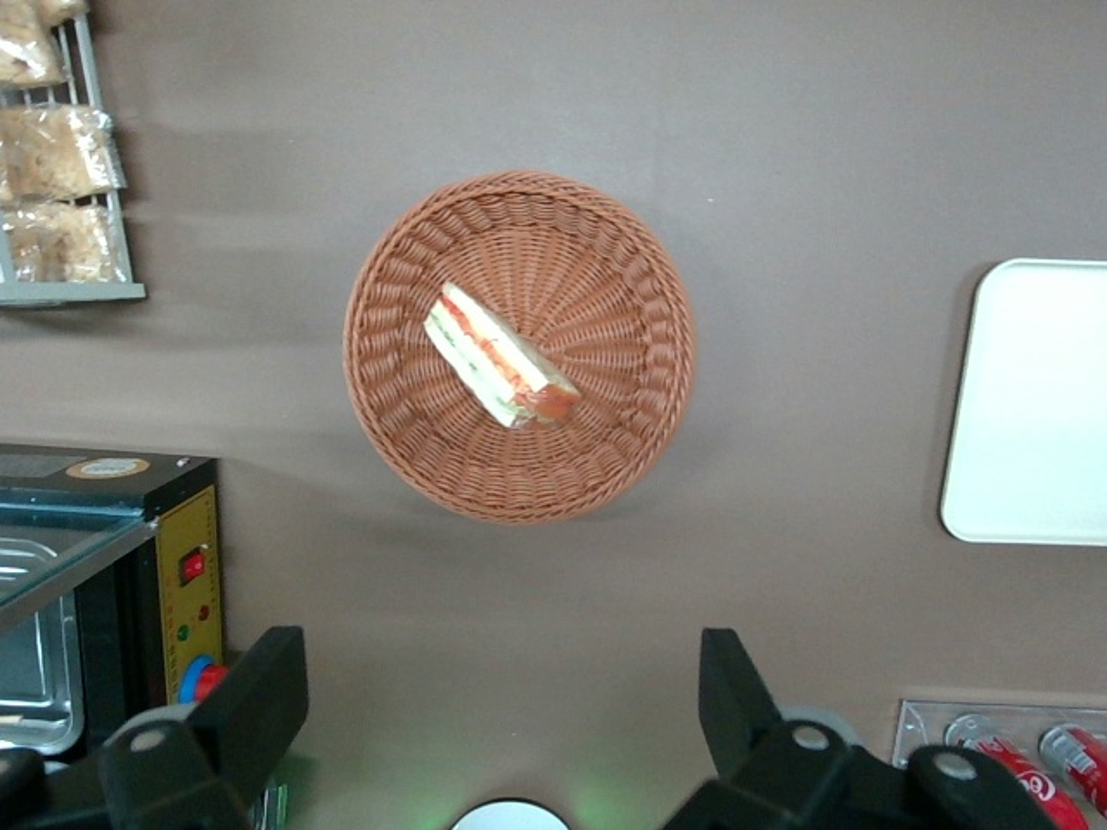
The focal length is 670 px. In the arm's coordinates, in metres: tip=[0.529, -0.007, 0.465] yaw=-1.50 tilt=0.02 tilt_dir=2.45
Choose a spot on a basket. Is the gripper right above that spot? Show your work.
Basket: pixel (644, 279)
Where the gripper would land: (546, 408)
Offset right in the image ≈ 0.081 m
Offset up in the image ≈ 0.098 m
Image right, in the arm's axes = (cos(yaw), sin(yaw)) = (cos(-1.50), sin(-1.50)) = (0.071, -0.997)
Image up, in the arm's axes = (-sin(yaw), cos(yaw)) = (0.997, 0.071)
Move = offset right · image right + offset up · image up = 0.081 · (0.071, -0.997) + 0.098 · (0.997, 0.071) = (0.103, -0.074) m
Goal = tip + move = (0.529, -0.007) + (0.103, -0.074) = (0.632, -0.081) m
Distance to move = √(0.103² + (-0.074)²) = 0.127 m
Lined up (within 0.02 m)? 0.127 ≥ 0.02, so no
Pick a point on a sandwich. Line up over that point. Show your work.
Sandwich: pixel (497, 357)
Where the gripper would land: (546, 408)
Offset right in the image ≈ -0.038 m
Offset up in the image ≈ 0.039 m
Image right, in the arm's axes = (cos(yaw), sin(yaw)) = (cos(-1.50), sin(-1.50)) = (0.071, -0.997)
Image up, in the arm's axes = (-sin(yaw), cos(yaw)) = (0.997, 0.071)
Move = offset right · image right + offset up · image up = -0.038 · (0.071, -0.997) + 0.039 · (0.997, 0.071) = (0.036, 0.041) m
Goal = tip + move = (0.529, -0.007) + (0.036, 0.041) = (0.565, 0.034) m
Distance to move = √(0.036² + 0.041²) = 0.055 m
Lined up before moving (within 0.02 m)? 0.055 ≥ 0.02, so no
